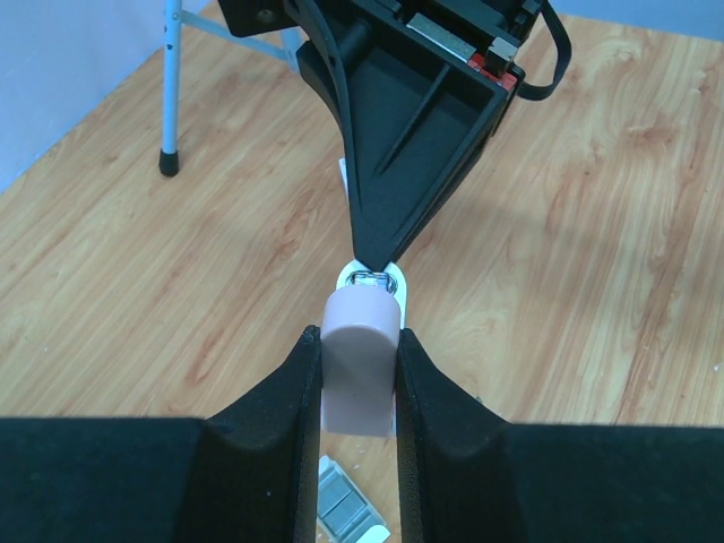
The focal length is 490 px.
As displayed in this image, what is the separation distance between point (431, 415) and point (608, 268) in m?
0.361

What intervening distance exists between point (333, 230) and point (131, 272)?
0.631ft

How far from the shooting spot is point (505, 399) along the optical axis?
0.346 m

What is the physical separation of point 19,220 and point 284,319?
32.8cm

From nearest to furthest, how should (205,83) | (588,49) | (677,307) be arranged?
1. (677,307)
2. (588,49)
3. (205,83)

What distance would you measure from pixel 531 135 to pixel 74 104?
0.518 m

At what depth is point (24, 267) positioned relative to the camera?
0.476 m

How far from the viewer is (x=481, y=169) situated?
0.460 metres

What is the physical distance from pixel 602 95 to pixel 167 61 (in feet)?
1.377

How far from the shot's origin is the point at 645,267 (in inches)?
15.15

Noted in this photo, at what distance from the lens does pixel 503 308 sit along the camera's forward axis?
38.3 centimetres

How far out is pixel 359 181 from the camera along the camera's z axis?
0.184 m

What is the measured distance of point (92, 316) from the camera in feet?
1.427

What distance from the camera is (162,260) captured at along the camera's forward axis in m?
0.456

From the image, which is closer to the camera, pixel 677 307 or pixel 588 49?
pixel 677 307

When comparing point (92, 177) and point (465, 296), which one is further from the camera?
point (92, 177)

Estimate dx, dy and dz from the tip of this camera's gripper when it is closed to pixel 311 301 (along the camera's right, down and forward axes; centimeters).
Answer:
(-4.2, 0.5, 26.2)

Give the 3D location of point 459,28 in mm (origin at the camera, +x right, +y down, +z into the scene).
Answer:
(37, -91, 184)

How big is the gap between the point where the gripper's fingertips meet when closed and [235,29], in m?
0.184

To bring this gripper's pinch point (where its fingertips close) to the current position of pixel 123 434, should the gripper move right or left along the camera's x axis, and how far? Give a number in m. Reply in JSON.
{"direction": "left", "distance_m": 0.016}

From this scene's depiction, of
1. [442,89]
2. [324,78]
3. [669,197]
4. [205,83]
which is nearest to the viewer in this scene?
[442,89]

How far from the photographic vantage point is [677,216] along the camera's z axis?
405 millimetres

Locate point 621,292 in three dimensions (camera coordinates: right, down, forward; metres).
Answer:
(0.201, 0.016, 0.376)

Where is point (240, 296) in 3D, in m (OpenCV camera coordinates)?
(-0.105, 0.022, 0.424)

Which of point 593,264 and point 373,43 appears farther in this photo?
point 593,264

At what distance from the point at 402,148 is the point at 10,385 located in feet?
1.345

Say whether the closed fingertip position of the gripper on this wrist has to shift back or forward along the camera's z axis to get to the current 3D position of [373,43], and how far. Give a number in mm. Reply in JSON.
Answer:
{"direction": "forward", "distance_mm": 43}
